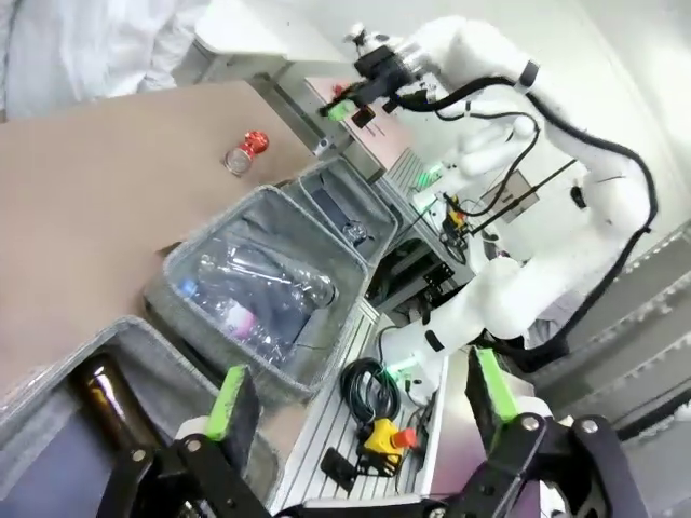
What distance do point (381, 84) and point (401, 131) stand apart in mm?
1918

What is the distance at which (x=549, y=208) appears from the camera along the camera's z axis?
2854 mm

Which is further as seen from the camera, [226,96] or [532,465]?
[226,96]

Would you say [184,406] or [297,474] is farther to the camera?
[297,474]

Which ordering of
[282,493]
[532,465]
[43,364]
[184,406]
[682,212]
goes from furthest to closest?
1. [682,212]
2. [282,493]
3. [184,406]
4. [43,364]
5. [532,465]

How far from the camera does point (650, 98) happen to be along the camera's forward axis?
215.6 centimetres

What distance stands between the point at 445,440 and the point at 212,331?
698mm

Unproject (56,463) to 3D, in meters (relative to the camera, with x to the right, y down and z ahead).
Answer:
(-0.260, 0.179, 0.249)

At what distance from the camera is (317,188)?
905 millimetres

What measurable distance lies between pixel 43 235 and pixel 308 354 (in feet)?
1.26

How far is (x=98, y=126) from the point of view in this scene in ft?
1.64

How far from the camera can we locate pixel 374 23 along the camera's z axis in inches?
102.82

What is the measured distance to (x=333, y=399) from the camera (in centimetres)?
77.9

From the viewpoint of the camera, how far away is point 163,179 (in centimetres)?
55.8

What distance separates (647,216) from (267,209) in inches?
26.02

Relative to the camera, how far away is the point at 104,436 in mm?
303

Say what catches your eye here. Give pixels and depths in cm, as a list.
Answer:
- red can (243, 152): 67.5 cm

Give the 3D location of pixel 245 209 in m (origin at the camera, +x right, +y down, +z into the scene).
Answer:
(-0.157, -0.086, 0.595)
